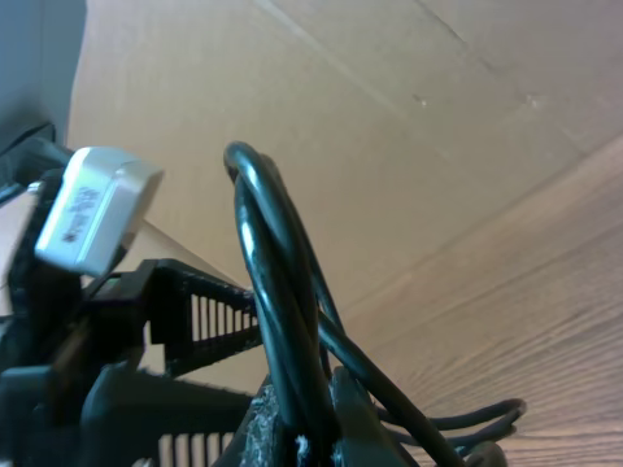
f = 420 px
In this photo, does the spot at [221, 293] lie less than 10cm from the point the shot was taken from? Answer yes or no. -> No
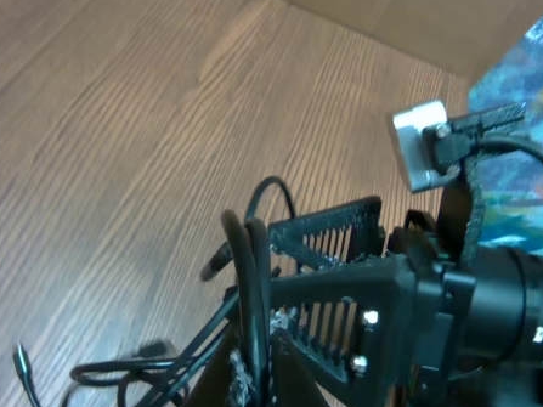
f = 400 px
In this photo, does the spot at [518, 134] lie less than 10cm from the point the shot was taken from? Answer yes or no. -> No
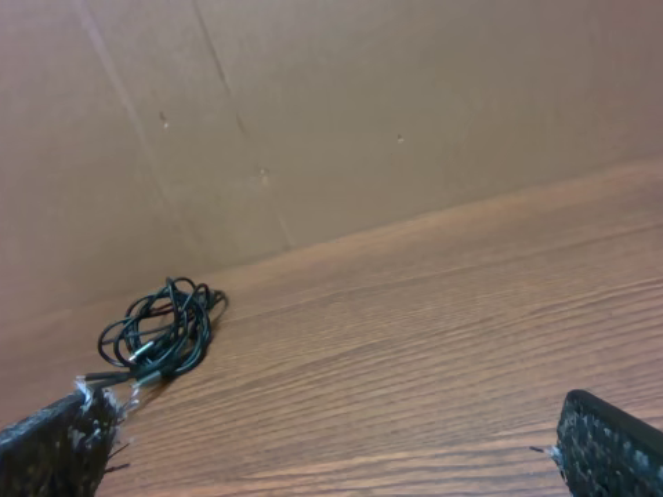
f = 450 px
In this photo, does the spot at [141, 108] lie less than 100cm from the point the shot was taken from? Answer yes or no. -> Yes
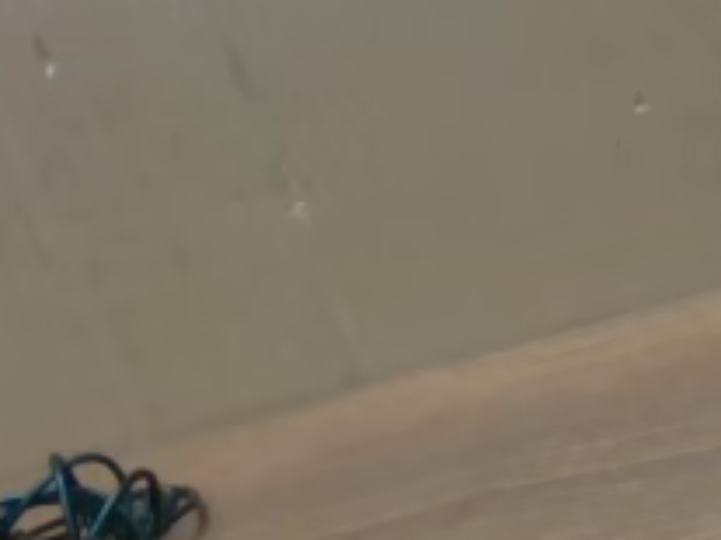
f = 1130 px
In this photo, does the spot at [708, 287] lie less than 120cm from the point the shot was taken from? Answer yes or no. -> Yes
